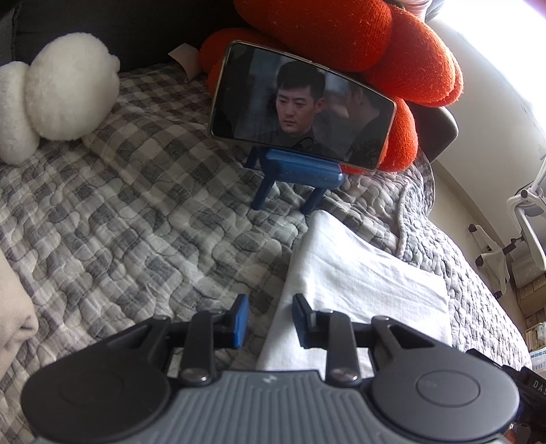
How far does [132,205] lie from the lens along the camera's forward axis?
0.622 feet

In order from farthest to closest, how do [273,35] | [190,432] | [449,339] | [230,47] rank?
1. [273,35]
2. [449,339]
3. [230,47]
4. [190,432]

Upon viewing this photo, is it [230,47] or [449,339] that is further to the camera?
[449,339]

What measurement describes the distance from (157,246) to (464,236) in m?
1.853

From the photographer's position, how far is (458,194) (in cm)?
168.9

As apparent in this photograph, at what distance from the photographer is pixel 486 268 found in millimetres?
1299

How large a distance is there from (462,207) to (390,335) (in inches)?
88.14

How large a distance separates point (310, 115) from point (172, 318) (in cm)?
18.4

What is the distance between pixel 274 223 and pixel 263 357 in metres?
0.124

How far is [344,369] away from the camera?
6.3cm

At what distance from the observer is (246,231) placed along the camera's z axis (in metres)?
0.217

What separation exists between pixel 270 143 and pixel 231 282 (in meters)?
0.111

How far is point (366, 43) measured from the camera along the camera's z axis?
18.2 centimetres

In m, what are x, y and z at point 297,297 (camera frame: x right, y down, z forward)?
(0.016, 0.032, 0.143)

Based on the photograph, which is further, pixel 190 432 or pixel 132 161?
pixel 132 161

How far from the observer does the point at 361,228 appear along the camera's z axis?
25.1 cm

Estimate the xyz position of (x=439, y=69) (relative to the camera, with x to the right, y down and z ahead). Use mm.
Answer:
(187, -188, 184)

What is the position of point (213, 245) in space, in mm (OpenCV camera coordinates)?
(-43, 4, 197)

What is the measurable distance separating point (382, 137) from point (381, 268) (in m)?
0.126

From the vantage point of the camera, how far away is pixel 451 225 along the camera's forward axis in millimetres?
1351

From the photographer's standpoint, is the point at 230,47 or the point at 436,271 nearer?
the point at 230,47

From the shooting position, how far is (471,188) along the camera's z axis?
5.271 ft

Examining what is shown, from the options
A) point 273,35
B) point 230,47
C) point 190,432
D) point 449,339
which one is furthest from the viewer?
point 273,35
